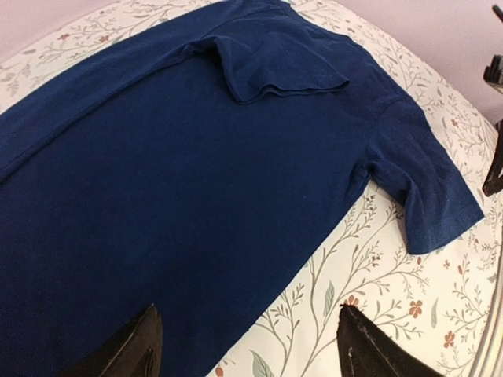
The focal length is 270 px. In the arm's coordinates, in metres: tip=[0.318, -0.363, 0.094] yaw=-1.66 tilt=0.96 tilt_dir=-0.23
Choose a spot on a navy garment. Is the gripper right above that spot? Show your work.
Navy garment: at (177, 173)
Spot straight below the gripper: (225, 319)
Offset right in the image ≈ -0.043 m
Offset up in the image ≈ 0.113 m
Image right, in the arm's axes = (cos(yaw), sin(yaw)) = (cos(-1.66), sin(-1.66)) = (-0.089, -0.996)
Image up, in the arm's axes = (-sin(yaw), cos(yaw)) = (0.996, -0.089)
Move = offset right * image right + offset up * image up = -0.043 * (-0.089, -0.996) + 0.113 * (0.996, -0.089) = (0.116, 0.033) m
Goal = tip + move = (0.318, -0.363) + (0.116, 0.033) = (0.434, -0.330) m
Distance to move = sqrt(0.116^2 + 0.033^2) = 0.121 m
Lined up (within 0.02 m)? 0.121 >= 0.02, so no
